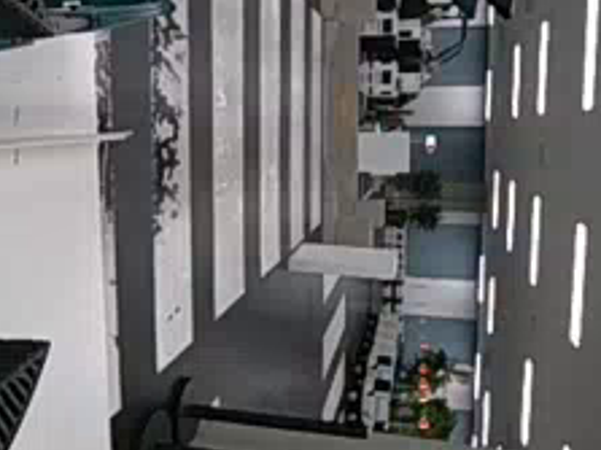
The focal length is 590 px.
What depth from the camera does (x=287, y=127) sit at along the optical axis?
4.791 m

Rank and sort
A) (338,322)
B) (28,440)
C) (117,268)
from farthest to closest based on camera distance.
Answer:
(338,322) → (117,268) → (28,440)

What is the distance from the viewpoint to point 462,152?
12.987 meters

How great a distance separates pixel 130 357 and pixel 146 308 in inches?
8.50

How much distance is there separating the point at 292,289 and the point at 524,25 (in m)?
6.619

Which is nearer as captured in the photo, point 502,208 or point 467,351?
point 502,208

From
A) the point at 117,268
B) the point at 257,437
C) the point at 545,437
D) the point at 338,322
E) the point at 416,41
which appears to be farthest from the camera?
the point at 416,41

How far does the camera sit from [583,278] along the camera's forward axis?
603.1cm

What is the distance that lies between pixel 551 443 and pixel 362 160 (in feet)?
14.045

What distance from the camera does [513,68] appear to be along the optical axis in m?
10.326

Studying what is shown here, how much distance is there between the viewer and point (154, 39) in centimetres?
238.9

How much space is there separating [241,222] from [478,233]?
10.462 metres

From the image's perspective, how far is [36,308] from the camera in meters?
0.557

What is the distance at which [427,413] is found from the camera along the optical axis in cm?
1011.1

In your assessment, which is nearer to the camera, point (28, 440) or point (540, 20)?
point (28, 440)

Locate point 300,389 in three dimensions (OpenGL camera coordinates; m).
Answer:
(-0.015, -1.601, -5.840)

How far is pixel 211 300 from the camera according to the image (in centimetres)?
320.6

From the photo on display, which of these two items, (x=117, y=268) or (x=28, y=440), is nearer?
(x=28, y=440)

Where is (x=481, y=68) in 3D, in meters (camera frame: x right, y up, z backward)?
(3.853, 3.381, -12.654)

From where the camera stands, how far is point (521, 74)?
950.6 centimetres

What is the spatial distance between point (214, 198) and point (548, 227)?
5722 mm

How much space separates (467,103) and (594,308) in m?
7.996

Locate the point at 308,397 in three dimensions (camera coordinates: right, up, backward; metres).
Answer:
(0.069, -1.812, -6.307)
